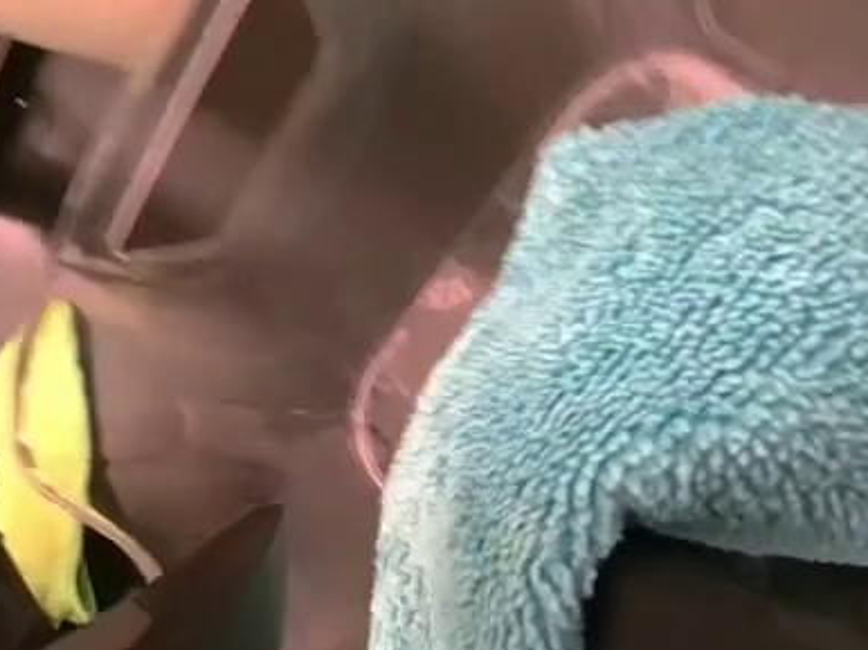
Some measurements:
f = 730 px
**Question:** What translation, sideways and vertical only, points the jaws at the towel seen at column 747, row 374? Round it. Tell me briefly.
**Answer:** Correction is 4cm to the right and 3cm up.

